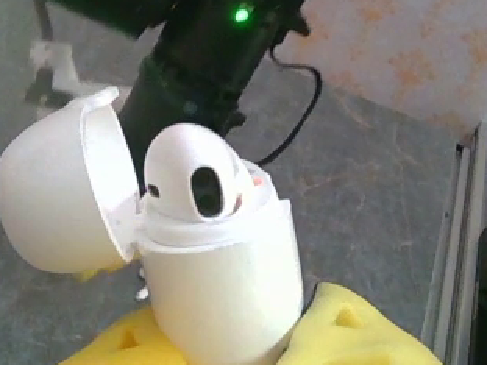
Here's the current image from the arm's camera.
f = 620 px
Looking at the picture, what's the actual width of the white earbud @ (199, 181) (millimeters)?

13 millimeters wide.

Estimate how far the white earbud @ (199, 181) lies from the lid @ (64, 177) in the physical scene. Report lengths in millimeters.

About 16 millimeters.

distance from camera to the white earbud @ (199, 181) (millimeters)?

Depth: 73 millimeters.

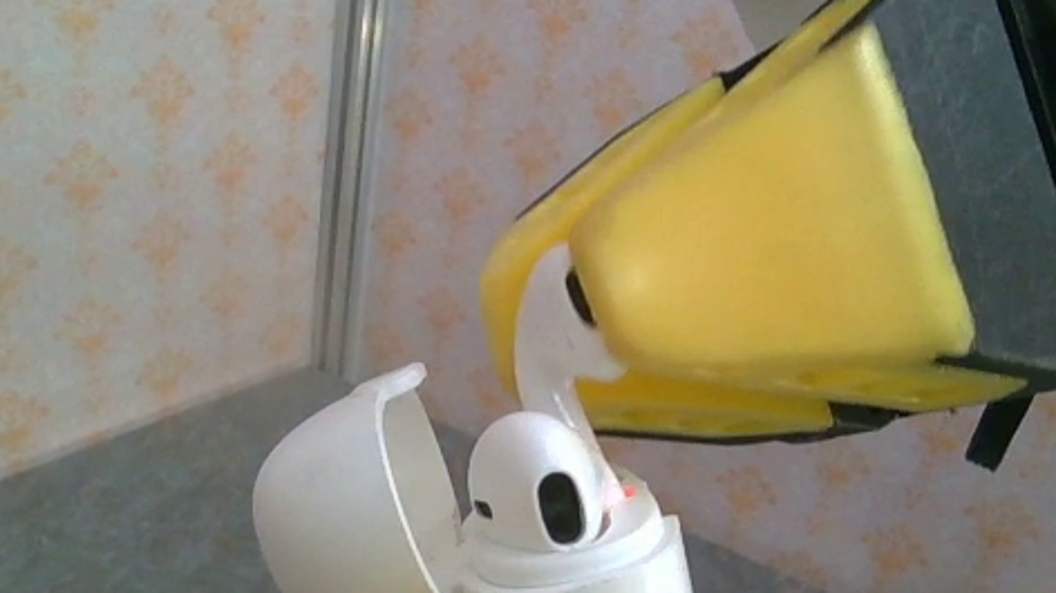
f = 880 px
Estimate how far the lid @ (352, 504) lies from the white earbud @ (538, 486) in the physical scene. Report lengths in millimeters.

About 15 millimeters.

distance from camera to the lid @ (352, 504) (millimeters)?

Depth: 70 millimeters.

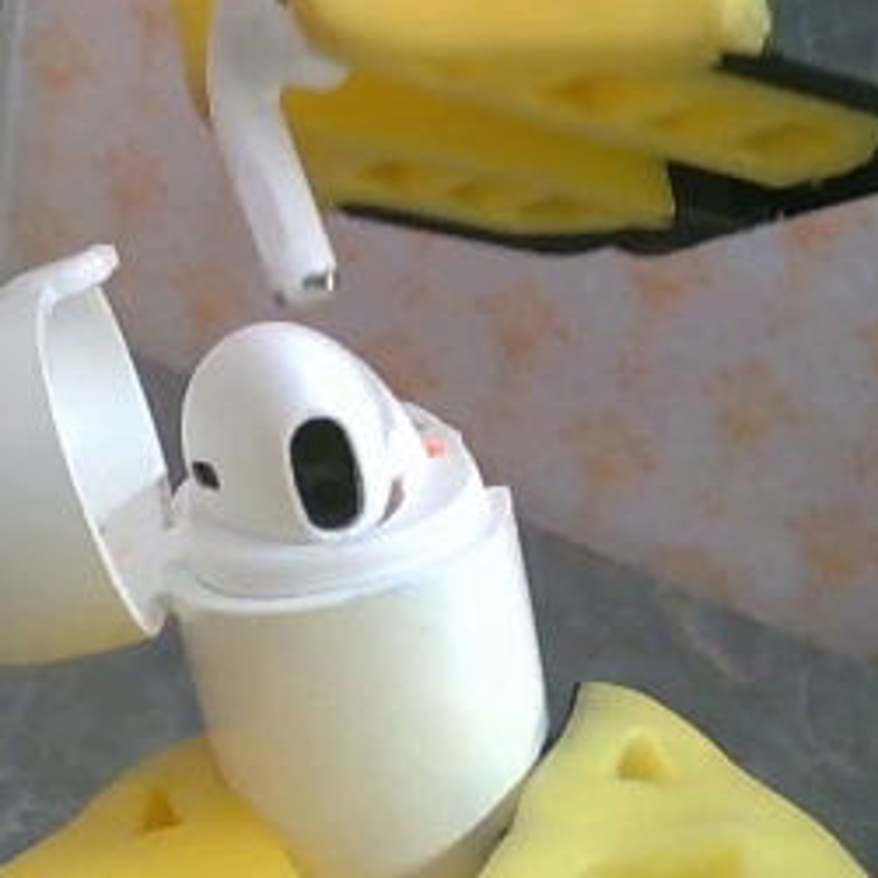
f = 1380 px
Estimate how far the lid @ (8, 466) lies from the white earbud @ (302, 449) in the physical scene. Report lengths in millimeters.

About 15 millimeters.

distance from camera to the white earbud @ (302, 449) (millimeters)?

Depth: 73 millimeters.

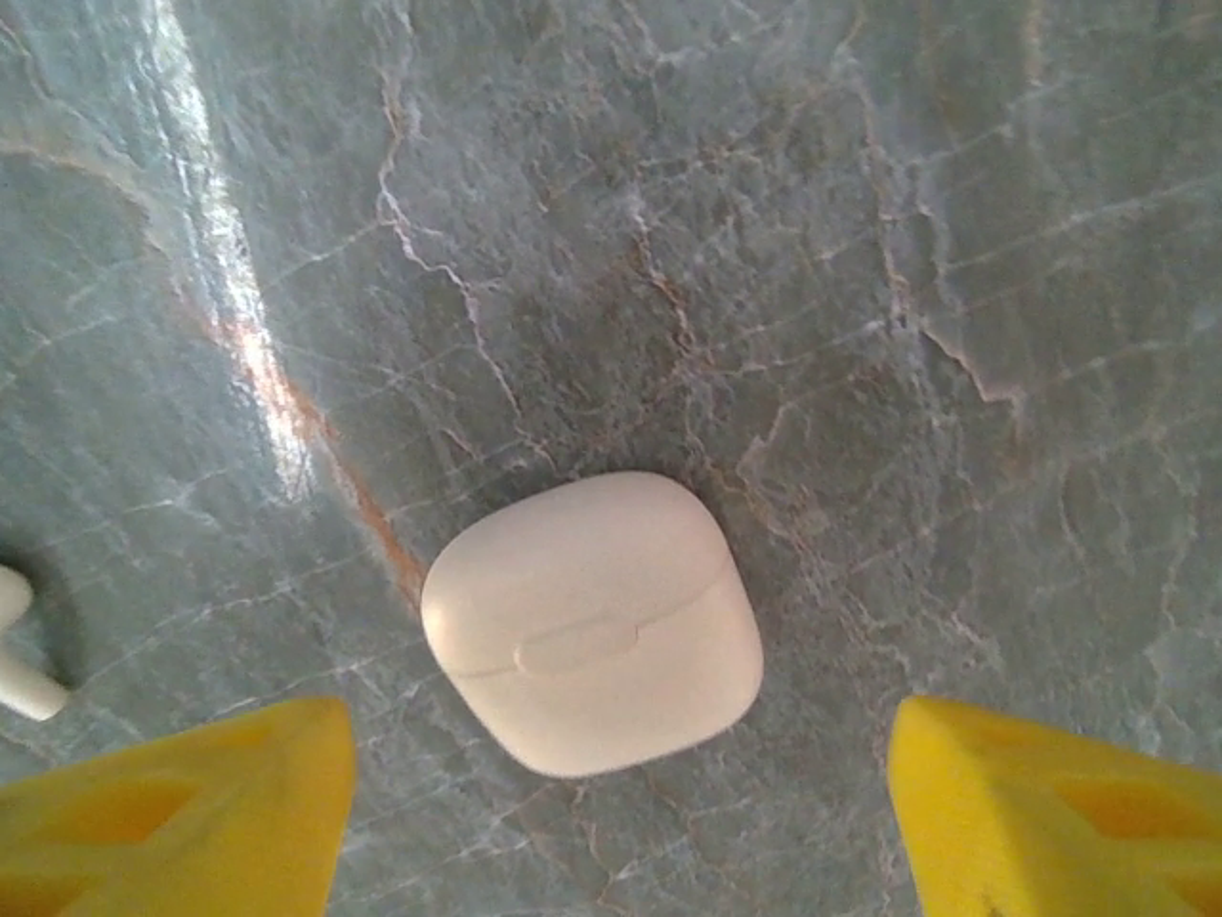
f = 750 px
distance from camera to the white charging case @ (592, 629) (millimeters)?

Depth: 98 millimeters.

